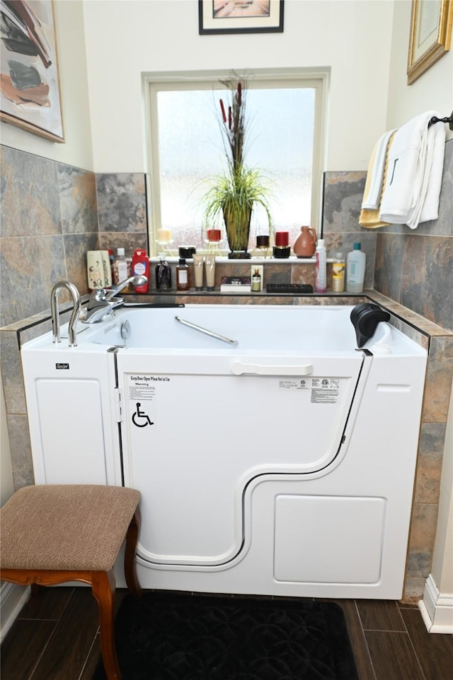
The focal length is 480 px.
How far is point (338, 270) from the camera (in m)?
2.47
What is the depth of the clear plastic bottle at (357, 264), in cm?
244.9
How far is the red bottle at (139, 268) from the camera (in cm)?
251.8
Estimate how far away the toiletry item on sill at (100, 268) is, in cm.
243.9
